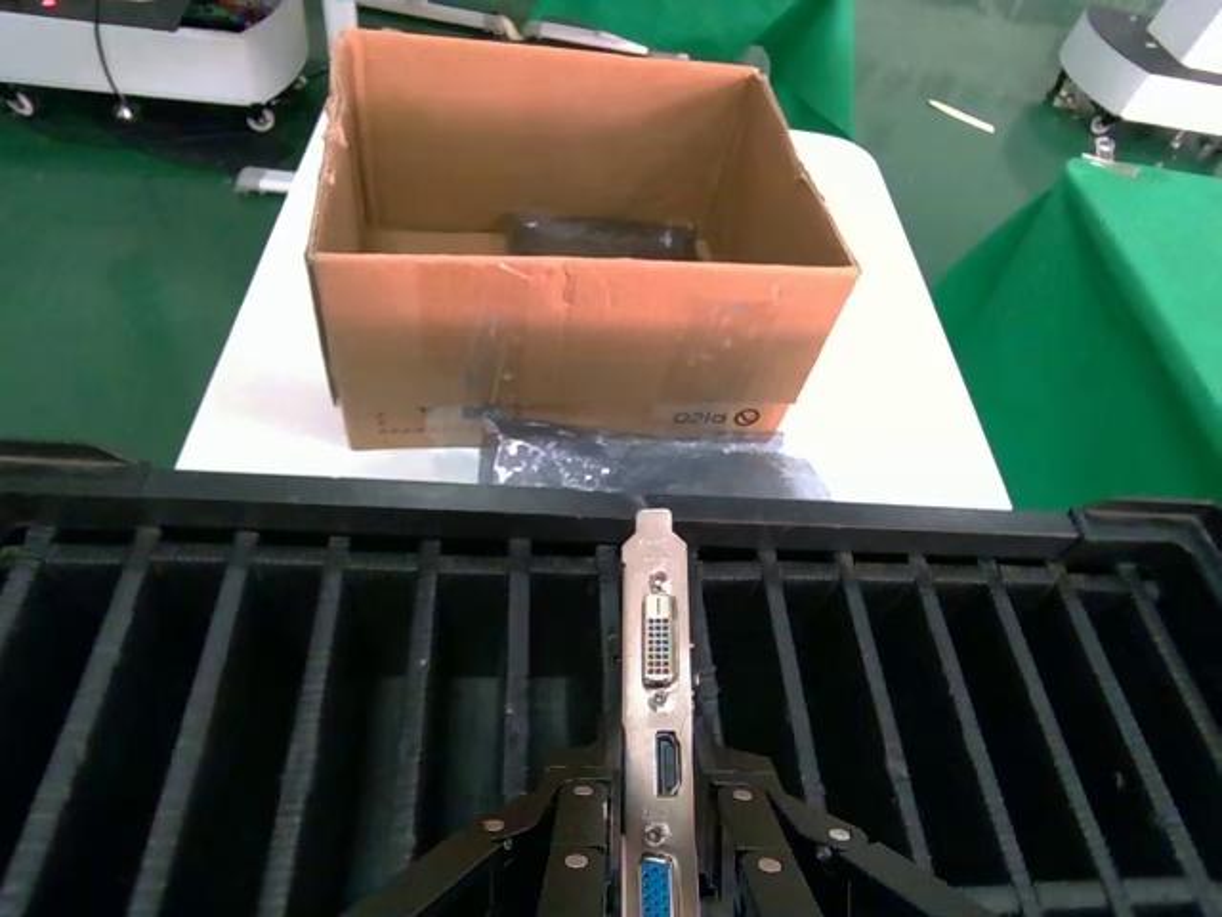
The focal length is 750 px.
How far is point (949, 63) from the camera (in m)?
2.84
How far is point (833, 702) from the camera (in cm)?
35.1
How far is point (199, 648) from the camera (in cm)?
32.4
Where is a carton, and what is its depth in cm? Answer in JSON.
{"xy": [455, 134], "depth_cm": 58.5}
